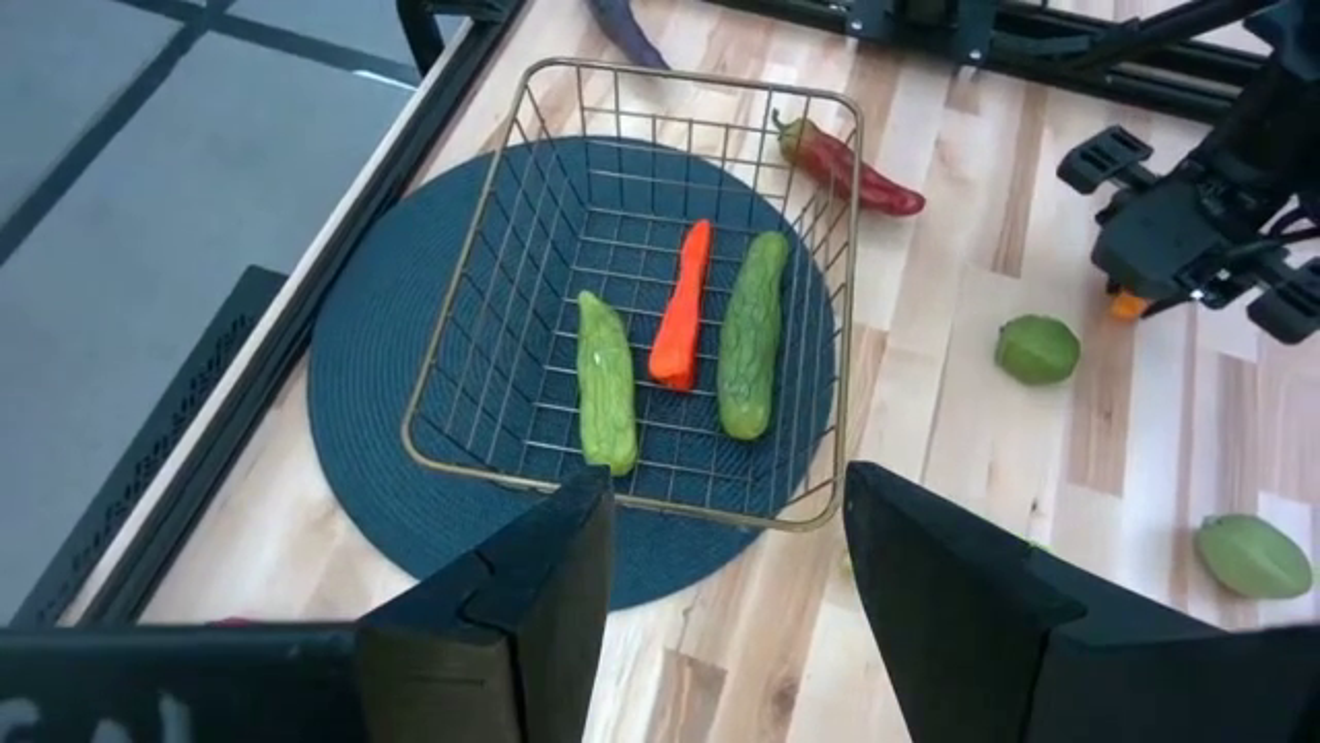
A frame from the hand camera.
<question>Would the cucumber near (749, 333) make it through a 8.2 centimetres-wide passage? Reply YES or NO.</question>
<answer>YES</answer>
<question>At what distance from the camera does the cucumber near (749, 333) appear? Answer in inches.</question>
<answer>I'd estimate 17.8 inches.</answer>
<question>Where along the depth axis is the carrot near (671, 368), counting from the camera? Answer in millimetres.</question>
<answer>455 millimetres, roughly.</answer>
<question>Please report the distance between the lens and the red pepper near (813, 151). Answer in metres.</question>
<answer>Depth: 0.535 metres.</answer>
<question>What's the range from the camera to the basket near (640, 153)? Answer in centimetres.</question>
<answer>Somewhere near 56.6 centimetres.</answer>
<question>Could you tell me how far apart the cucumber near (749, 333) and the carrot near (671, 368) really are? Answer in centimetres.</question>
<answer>roughly 5.8 centimetres</answer>
